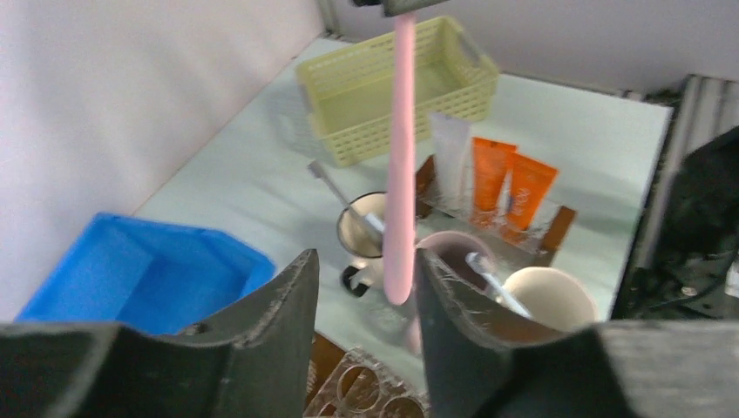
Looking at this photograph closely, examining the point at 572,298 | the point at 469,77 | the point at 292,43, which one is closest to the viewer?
the point at 572,298

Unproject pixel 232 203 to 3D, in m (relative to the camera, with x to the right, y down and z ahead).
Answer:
(-0.236, -0.010, 0.631)

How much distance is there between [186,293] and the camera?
0.539m

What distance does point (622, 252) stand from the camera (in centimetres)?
46.1

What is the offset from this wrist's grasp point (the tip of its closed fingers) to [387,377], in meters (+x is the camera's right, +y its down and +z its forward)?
(0.015, 0.132, 0.186)

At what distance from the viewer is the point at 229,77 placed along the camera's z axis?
2.435ft

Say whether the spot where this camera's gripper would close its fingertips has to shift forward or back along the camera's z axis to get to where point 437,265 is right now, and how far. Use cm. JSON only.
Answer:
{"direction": "back", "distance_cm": 3.2}

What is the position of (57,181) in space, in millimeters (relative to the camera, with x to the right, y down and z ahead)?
(-474, -42, 560)

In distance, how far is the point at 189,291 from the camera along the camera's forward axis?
0.541m

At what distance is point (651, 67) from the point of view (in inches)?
24.41

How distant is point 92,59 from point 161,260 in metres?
0.313

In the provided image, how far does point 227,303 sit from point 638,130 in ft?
2.146

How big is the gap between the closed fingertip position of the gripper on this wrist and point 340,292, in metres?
0.364

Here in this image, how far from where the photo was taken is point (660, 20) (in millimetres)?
567

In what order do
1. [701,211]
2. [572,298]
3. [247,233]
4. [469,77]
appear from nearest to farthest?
1. [572,298]
2. [701,211]
3. [247,233]
4. [469,77]

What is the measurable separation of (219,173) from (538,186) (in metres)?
0.540

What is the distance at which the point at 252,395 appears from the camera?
6.2cm

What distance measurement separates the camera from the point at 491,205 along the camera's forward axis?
451mm

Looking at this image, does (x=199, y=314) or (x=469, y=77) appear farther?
(x=469, y=77)

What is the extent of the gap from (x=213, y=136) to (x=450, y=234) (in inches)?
21.62

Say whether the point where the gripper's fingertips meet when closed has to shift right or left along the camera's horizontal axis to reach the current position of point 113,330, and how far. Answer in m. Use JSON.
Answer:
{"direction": "left", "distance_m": 0.022}

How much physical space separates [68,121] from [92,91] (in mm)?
56

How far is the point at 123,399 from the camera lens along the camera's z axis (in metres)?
0.034

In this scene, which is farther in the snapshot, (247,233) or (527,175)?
(247,233)

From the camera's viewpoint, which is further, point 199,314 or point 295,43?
point 295,43

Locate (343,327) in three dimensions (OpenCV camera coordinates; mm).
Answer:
(-36, 149, 471)

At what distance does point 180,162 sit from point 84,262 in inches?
11.00
